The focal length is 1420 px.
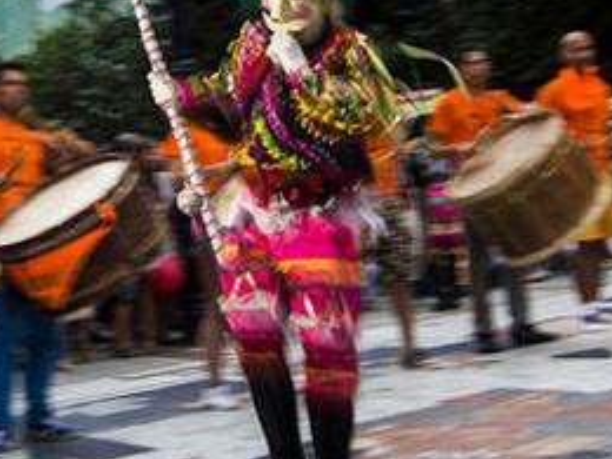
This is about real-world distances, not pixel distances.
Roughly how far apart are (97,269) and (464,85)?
2.68 m

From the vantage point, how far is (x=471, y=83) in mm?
8790

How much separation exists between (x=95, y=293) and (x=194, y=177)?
219 cm

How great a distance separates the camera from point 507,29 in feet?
71.4

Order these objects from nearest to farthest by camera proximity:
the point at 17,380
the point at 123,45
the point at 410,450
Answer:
the point at 410,450
the point at 17,380
the point at 123,45

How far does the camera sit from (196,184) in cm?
480

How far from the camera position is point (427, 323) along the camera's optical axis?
10903mm

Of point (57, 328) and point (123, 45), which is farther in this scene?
point (123, 45)

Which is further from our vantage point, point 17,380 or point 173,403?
point 17,380

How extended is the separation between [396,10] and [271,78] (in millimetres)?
16570

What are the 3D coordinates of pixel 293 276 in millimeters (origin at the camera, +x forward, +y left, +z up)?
(4493, 42, -147)

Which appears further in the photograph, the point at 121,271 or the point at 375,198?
the point at 121,271

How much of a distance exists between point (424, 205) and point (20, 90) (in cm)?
591

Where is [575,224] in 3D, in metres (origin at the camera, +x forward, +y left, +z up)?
(7.95, -1.48, 0.03)

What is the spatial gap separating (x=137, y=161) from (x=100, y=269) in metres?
0.71

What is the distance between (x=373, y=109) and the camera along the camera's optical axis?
455cm

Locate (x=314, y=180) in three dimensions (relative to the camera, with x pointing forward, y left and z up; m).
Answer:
(4.50, -0.02, 0.16)

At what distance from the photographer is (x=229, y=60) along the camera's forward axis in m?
4.72

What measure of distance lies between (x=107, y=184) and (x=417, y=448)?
7.30 ft

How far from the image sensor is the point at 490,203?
7792 millimetres

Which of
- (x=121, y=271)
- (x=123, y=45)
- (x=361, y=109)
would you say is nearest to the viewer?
(x=361, y=109)

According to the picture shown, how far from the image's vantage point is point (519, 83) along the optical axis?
22.1 meters

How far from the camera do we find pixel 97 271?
686 centimetres
